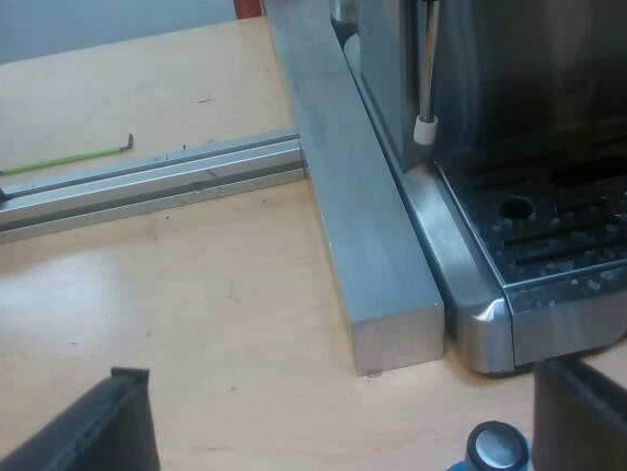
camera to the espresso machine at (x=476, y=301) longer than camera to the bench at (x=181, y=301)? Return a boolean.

false

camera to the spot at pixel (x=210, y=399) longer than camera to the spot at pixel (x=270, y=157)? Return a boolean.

false

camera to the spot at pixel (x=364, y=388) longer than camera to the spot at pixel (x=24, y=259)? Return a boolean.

false

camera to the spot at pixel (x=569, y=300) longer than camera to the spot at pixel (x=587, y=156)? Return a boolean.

false

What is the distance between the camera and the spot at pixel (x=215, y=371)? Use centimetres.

39.2 cm

